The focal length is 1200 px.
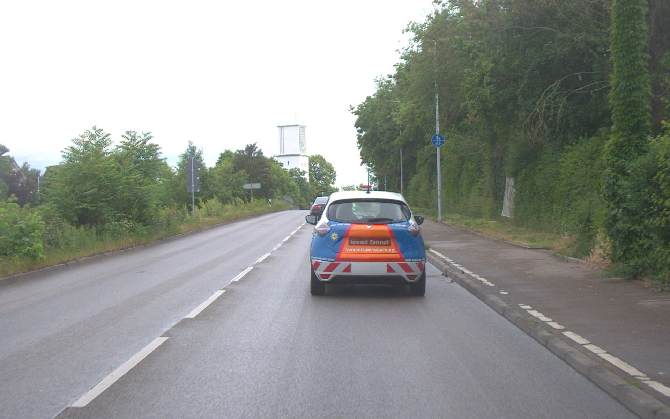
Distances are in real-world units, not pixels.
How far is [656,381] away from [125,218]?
26.7m

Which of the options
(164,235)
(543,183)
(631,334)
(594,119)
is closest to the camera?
(631,334)

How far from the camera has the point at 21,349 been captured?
11609 mm

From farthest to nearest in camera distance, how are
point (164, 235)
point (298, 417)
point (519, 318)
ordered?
point (164, 235)
point (519, 318)
point (298, 417)

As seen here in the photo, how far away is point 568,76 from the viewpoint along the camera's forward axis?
115 feet

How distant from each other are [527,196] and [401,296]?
2574 centimetres

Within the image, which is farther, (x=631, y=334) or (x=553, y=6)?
(x=553, y=6)

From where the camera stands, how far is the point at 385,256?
54.3 ft

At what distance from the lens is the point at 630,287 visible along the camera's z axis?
1721cm

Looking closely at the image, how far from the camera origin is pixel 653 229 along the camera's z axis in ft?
57.8

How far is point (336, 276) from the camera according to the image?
1655cm

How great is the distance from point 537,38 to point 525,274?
1648 centimetres

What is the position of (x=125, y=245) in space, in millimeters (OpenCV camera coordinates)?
(-5310, 1038, 30696)

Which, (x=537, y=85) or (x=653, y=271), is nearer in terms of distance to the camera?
(x=653, y=271)

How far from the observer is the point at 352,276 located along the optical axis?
16491 mm

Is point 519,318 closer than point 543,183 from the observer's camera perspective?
Yes

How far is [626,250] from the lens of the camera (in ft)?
61.1

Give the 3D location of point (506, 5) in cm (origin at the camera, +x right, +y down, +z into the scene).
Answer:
(562, -643, 3881)

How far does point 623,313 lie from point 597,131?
20.9 meters

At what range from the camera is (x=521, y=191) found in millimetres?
41734

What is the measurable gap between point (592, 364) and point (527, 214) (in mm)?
31844

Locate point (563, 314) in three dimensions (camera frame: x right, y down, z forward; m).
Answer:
(2.71, 1.28, 14.08)

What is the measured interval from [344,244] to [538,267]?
6878 millimetres
